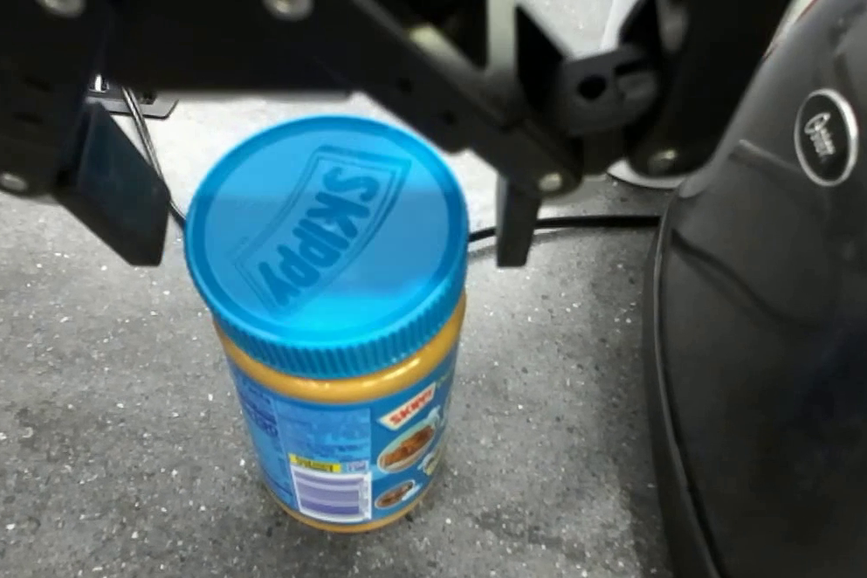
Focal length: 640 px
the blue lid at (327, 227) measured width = 7.0cm
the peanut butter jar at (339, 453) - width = 6.9cm
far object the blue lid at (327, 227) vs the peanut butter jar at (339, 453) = The peanut butter jar
